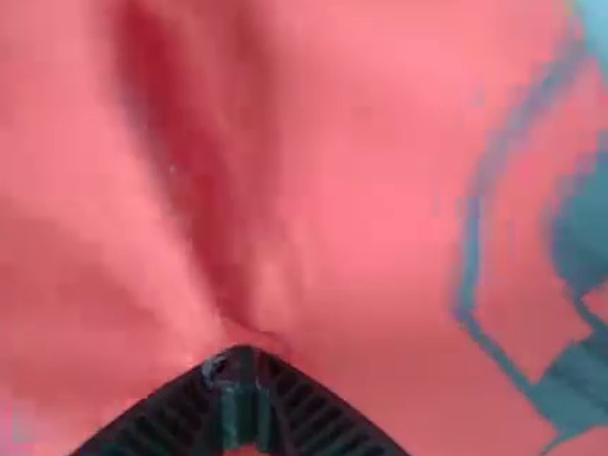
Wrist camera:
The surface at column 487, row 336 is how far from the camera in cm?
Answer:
12.7 cm.
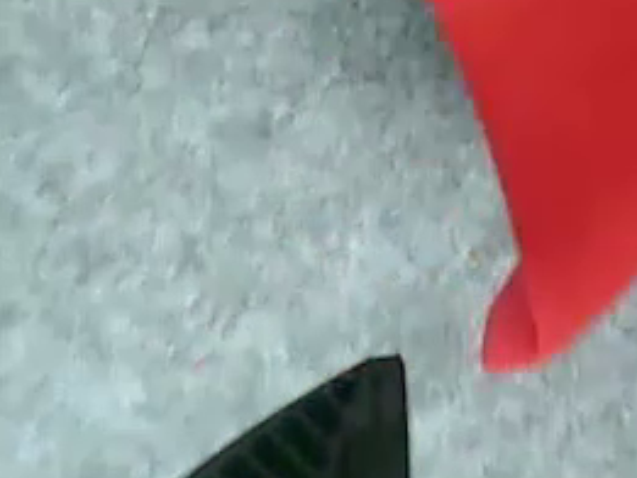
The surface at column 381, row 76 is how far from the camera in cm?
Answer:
15.7 cm.
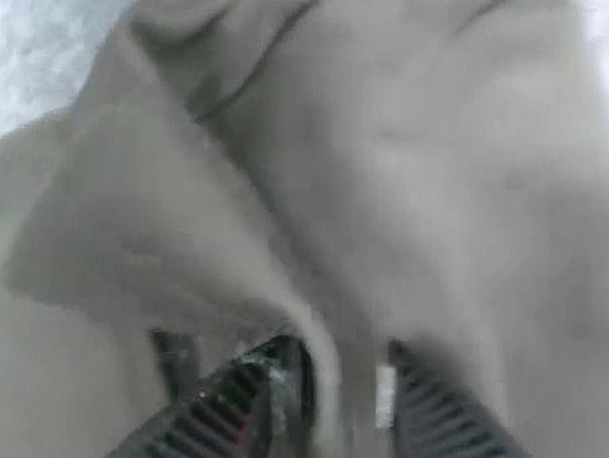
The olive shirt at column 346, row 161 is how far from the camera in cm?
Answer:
14.0 cm.
